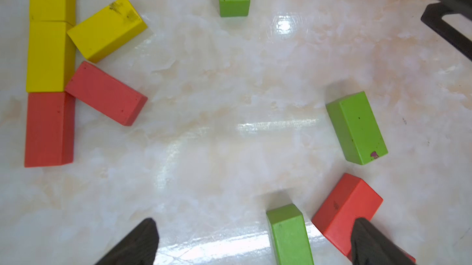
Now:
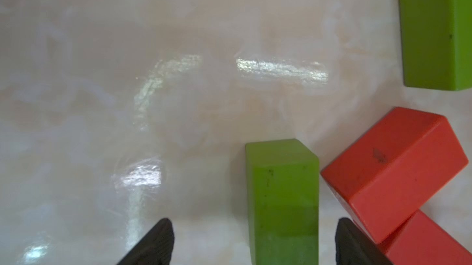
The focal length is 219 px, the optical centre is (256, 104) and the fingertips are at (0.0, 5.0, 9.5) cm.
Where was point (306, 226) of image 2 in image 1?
[304, 251]
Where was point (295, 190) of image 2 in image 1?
[293, 233]
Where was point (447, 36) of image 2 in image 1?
[351, 140]
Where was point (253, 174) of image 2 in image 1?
[272, 228]
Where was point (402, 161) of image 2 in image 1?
[346, 207]
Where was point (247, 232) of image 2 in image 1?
[276, 264]
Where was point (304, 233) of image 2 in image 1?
[304, 255]
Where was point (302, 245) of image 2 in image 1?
[304, 263]
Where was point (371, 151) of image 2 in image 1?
[332, 203]
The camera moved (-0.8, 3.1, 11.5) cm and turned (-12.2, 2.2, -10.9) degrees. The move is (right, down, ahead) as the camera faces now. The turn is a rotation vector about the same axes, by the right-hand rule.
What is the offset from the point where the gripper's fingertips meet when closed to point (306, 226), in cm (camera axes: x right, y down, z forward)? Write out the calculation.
Match in image 1: (304, 251)
Lens distortion: small, but non-square pixels can throw off triangulation
Estimated depth ≈ 9.2 cm
Right of the camera ≈ 2.1 cm
Down from the camera ≈ 4.8 cm
From the fingertips = (right, down, depth) - fingertips = (2.1, 4.8, 9.2) - (0.0, 5.0, 9.5) = (2.1, -0.2, -0.3) cm
Between the fingers? maybe
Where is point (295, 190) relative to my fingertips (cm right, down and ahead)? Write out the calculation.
Match in image 1: (293, 233)
Lens distortion: small, but non-square pixels can throw off triangulation
Estimated depth ≈ 9.0 cm
Right of the camera ≈ 1.6 cm
Down from the camera ≈ 3.3 cm
From the fingertips = (right, down, depth) - fingertips = (1.6, 3.3, 9.0) - (0.0, 5.0, 9.5) = (1.6, -1.7, -0.5) cm
Between the fingers? maybe
